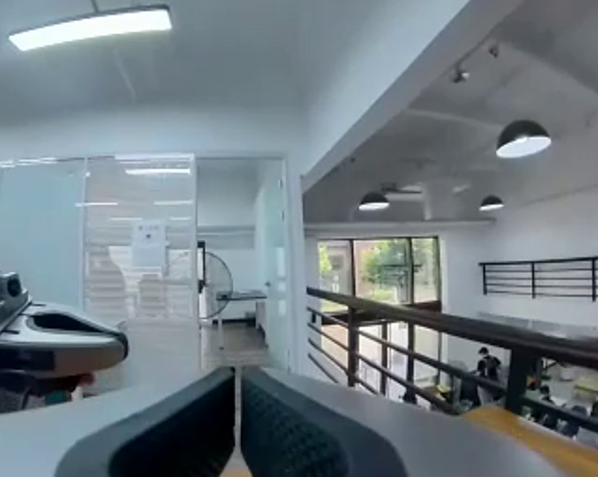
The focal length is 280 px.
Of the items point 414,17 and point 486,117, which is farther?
point 486,117

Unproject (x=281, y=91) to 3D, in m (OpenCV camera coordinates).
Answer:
(-0.148, -1.570, 2.822)

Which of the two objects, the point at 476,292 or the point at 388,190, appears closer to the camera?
the point at 388,190

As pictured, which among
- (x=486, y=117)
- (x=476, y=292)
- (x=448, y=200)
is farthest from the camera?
(x=476, y=292)

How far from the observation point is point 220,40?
2.478 metres

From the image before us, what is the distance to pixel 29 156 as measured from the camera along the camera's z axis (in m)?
2.033

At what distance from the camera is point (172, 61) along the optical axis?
2533mm

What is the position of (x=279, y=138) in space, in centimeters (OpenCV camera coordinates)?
(-17.8, -101.1, 275.9)

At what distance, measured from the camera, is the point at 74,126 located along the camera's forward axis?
219.7cm

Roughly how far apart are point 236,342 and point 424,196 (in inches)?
154.37

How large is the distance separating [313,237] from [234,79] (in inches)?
144.38

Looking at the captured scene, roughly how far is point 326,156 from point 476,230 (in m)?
6.175

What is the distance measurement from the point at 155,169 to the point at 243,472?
2546mm

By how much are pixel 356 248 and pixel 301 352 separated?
4.112 metres

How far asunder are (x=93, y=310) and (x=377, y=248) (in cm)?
576.7

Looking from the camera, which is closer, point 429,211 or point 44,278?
point 44,278

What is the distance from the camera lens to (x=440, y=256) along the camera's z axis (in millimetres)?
6598

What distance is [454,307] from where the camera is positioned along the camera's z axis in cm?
653.8

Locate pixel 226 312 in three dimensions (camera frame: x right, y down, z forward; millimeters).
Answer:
(-1347, 1430, 5179)

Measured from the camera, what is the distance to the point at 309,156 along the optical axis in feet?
8.628

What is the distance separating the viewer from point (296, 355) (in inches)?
101.37

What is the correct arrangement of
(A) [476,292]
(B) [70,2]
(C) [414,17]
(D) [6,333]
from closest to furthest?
(D) [6,333], (C) [414,17], (B) [70,2], (A) [476,292]

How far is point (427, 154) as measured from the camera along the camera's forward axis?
528.7 centimetres
